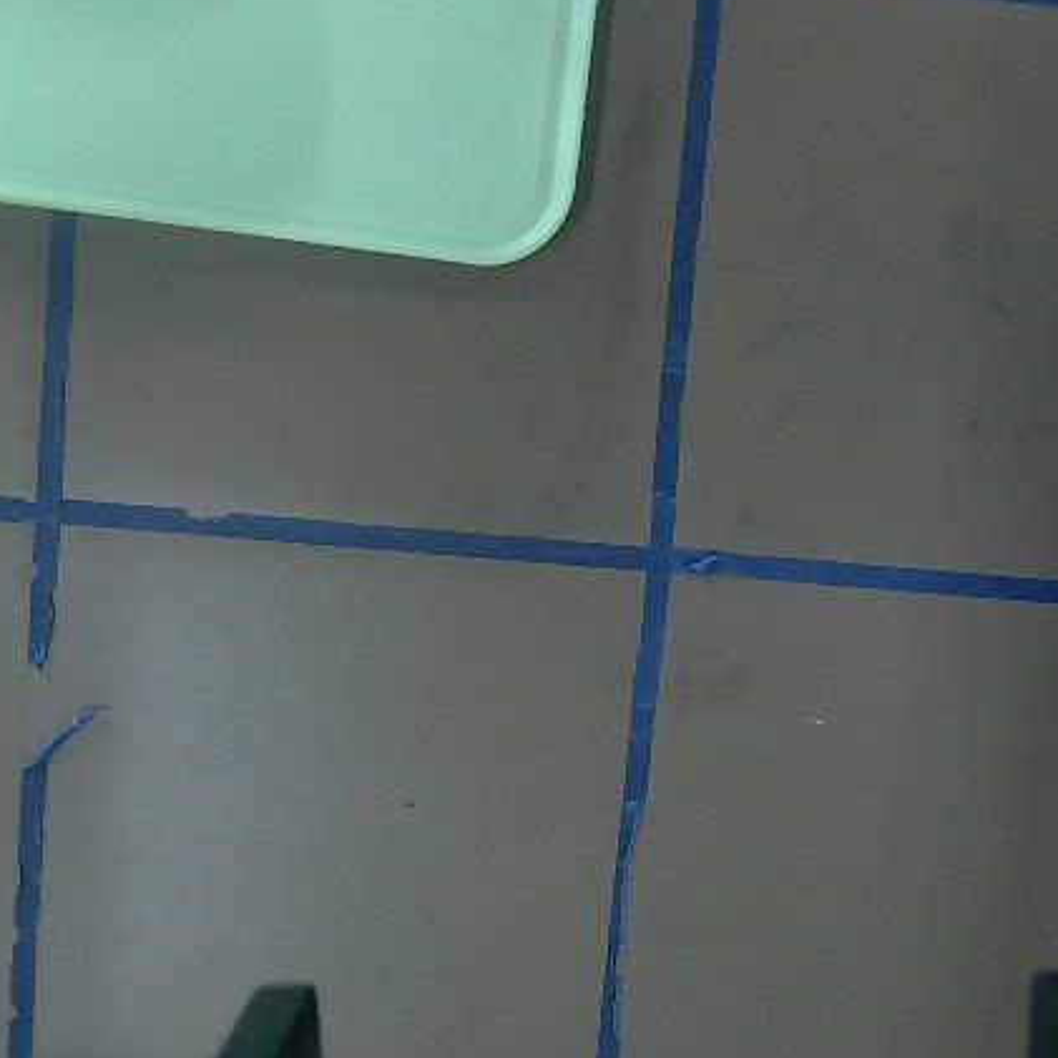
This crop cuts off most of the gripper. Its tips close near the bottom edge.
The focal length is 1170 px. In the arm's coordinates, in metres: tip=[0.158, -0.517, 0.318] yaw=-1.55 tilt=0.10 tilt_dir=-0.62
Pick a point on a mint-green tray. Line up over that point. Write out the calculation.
Mint-green tray: pixel (388, 116)
Going straight down, the gripper lands at: (573, 708)
Gap right in the image ≈ -0.066 m
Gap up in the image ≈ 0.233 m
Image right, in the arm's axes = (cos(yaw), sin(yaw)) = (cos(-1.55), sin(-1.55)) = (0.021, -1.000)
Image up, in the arm's axes = (-sin(yaw), cos(yaw)) = (1.000, 0.021)
Move = gap right × image right + gap up × image up = -0.066 × (0.021, -1.000) + 0.233 × (1.000, 0.021) = (0.232, 0.071) m
New position = tip + move = (0.158, -0.517) + (0.232, 0.071) = (0.390, -0.446) m
Length of the move = √(0.232² + 0.071²) = 0.243 m
Lined up already (within 0.02 m)? 0.243 ≥ 0.02, so no
